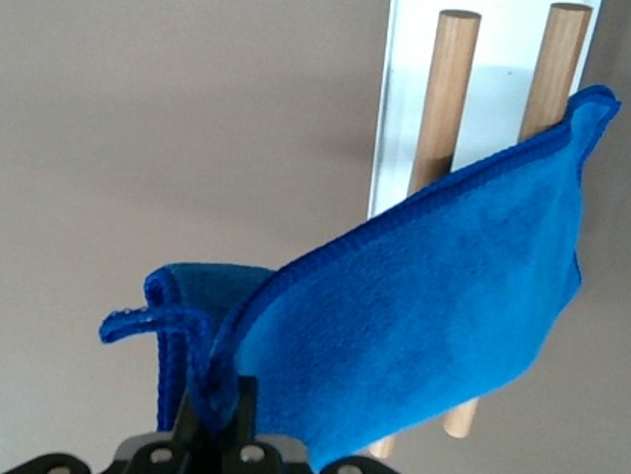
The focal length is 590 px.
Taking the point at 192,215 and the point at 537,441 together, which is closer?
the point at 192,215

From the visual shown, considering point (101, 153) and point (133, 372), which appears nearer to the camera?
point (101, 153)

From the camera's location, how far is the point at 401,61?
34.9cm

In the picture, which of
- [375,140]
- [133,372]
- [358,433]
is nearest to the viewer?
[358,433]

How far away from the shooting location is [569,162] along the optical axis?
0.793ft

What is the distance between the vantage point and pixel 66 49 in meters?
0.400

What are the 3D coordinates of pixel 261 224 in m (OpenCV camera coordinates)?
(-0.041, -0.009, 0.435)

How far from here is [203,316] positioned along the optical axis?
15.0cm

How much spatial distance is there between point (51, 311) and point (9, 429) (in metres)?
0.208

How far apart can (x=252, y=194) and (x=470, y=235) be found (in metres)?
0.231

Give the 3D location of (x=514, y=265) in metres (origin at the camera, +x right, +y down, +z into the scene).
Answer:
(0.078, 0.011, 0.241)

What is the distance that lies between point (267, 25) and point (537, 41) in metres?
0.157

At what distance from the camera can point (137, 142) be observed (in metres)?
0.425

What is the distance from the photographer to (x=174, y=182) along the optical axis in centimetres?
43.4

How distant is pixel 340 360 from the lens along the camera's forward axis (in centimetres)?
19.4

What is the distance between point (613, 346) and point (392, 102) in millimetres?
226

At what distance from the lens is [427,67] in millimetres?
348

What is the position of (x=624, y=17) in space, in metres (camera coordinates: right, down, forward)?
(0.162, -0.116, 0.322)

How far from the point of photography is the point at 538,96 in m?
0.247

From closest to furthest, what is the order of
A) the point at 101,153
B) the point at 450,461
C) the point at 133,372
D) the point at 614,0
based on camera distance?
the point at 614,0, the point at 101,153, the point at 450,461, the point at 133,372

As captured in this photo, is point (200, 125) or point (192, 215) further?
point (192, 215)

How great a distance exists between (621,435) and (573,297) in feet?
0.404

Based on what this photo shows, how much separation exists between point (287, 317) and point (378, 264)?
0.038m
